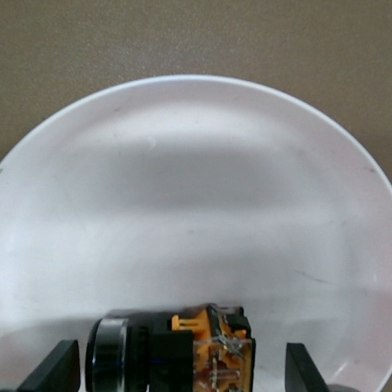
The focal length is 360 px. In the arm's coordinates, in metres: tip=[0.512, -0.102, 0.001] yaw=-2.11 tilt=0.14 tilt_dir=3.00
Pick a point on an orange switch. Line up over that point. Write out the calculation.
Orange switch: at (175, 369)
Where the gripper would land: (186, 352)
Offset right in the image ≈ -0.004 m
Offset up in the image ≈ 0.007 m (as if seen from straight overhead; perspective puts the point's pixel below the landing spot)
Image right, in the arm's axes = (cos(yaw), sin(yaw)) = (cos(-2.11), sin(-2.11)) = (-0.513, -0.858)
Image up, in the arm's axes = (-sin(yaw), cos(yaw)) = (0.858, -0.513)
Move = offset right × image right + offset up × image up = -0.004 × (-0.513, -0.858) + 0.007 × (0.858, -0.513) = (0.008, 0.000) m
Target = tip + move = (0.512, -0.102) + (0.008, 0.000) = (0.520, -0.102) m
Distance to move = √(0.008² + 0.000²) = 0.008 m
Lined up before moving (within 0.02 m)? 0.008 < 0.02, so yes
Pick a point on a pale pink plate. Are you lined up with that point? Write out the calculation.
Pale pink plate: at (189, 203)
Where the gripper would land: (186, 352)
Offset right in the image ≈ 0.003 m
Offset up in the image ≈ 0.068 m
Image right, in the arm's axes = (cos(yaw), sin(yaw)) = (cos(-2.11), sin(-2.11)) = (-0.513, -0.858)
Image up, in the arm's axes = (-sin(yaw), cos(yaw)) = (0.858, -0.513)
Move = offset right × image right + offset up × image up = 0.003 × (-0.513, -0.858) + 0.068 × (0.858, -0.513) = (0.057, -0.037) m
Target = tip + move = (0.512, -0.102) + (0.057, -0.037) = (0.569, -0.139) m
Distance to move = √(0.057² + (-0.037)²) = 0.068 m
Lined up (within 0.02 m)? 0.068 ≥ 0.02, so no
